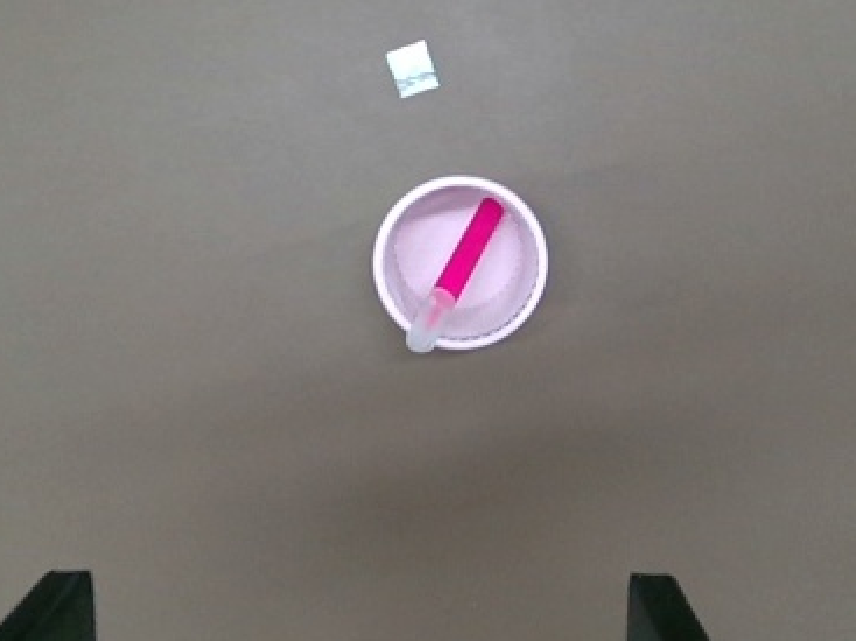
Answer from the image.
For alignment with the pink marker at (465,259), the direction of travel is right.
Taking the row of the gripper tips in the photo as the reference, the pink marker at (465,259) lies above it.
